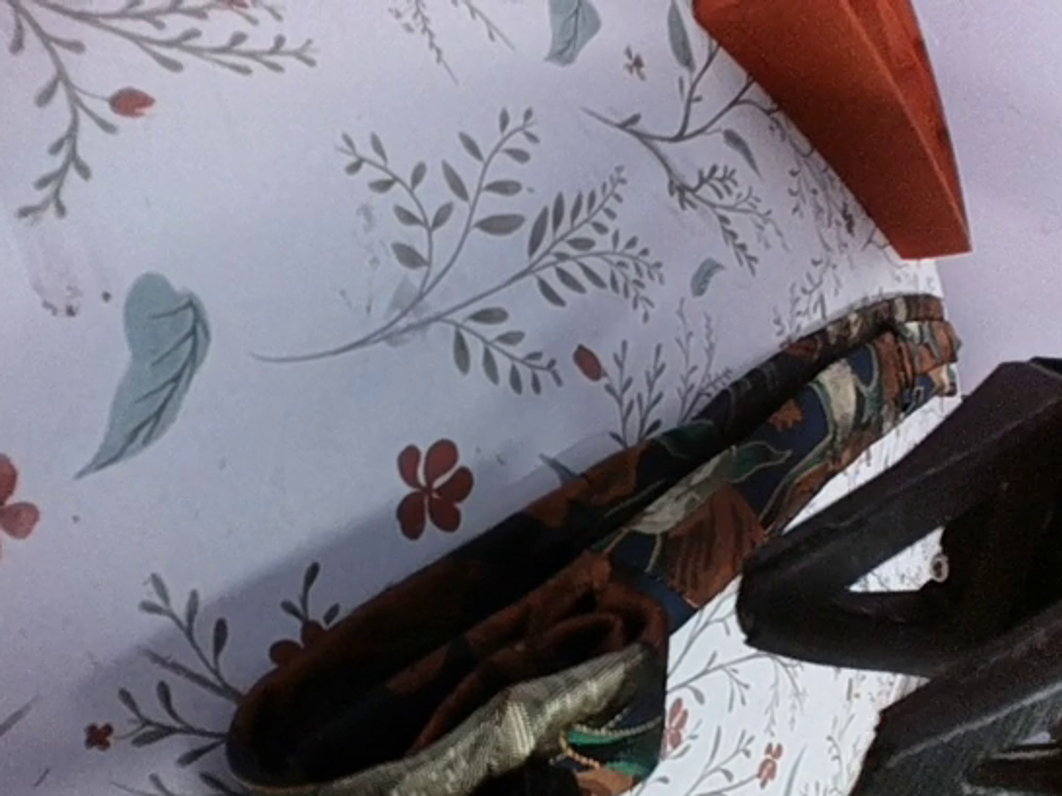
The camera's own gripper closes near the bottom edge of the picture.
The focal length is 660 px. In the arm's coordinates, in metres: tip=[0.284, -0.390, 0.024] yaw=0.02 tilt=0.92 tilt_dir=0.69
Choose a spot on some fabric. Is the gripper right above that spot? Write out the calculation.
Fabric: pixel (440, 701)
Spot straight below the gripper: (448, 758)
Error right in the picture ≈ -0.012 m
Error up in the picture ≈ 0.015 m
Picture right, in the arm's axes = (cos(yaw), sin(yaw)) = (cos(0.02), sin(0.02)) = (1.000, 0.020)
Picture up, in the arm's axes = (-sin(yaw), cos(yaw)) = (-0.020, 1.000)
Move = error right × picture right + error up × picture up = -0.012 × (1.000, 0.020) + 0.015 × (-0.020, 1.000) = (-0.012, 0.015) m
New position = tip + move = (0.284, -0.390) + (-0.012, 0.015) = (0.272, -0.375) m
Length of the move = √((-0.012)² + 0.015²) = 0.019 m
Lined up (within 0.02 m)? 0.019 < 0.02, so yes
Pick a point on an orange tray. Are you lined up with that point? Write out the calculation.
Orange tray: pixel (841, 63)
Spot straight below the gripper: (448, 758)
Error right in the picture ≈ 0.146 m
Error up in the picture ≈ 0.206 m
Picture right, in the arm's axes = (cos(yaw), sin(yaw)) = (cos(0.02), sin(0.02)) = (1.000, 0.020)
Picture up, in the arm's axes = (-sin(yaw), cos(yaw)) = (-0.020, 1.000)
Move = error right × picture right + error up × picture up = 0.146 × (1.000, 0.020) + 0.206 × (-0.020, 1.000) = (0.142, 0.209) m
New position = tip + move = (0.284, -0.390) + (0.142, 0.209) = (0.426, -0.181) m
Length of the move = √(0.142² + 0.209²) = 0.253 m
Lined up (within 0.02 m)? 0.253 ≥ 0.02, so no
